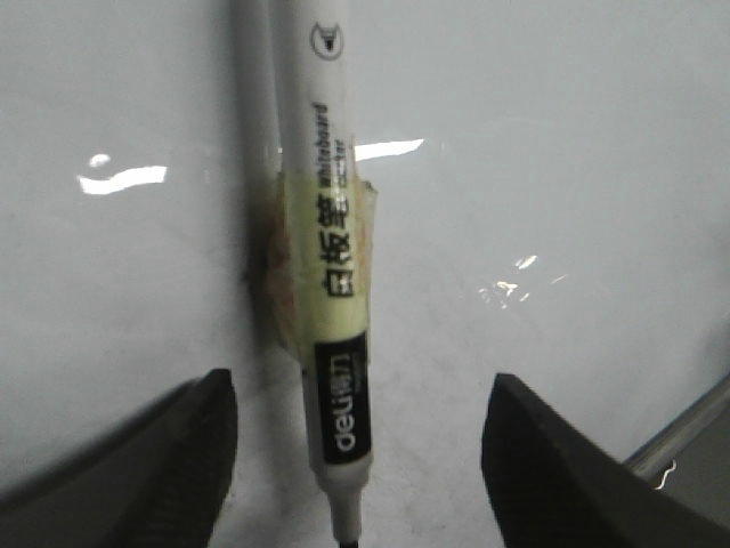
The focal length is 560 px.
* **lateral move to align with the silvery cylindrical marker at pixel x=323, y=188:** left 0.7 cm
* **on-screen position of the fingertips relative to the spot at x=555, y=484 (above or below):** above
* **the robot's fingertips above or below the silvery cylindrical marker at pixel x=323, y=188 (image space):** below
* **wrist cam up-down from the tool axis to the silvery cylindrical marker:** up 4.7 cm
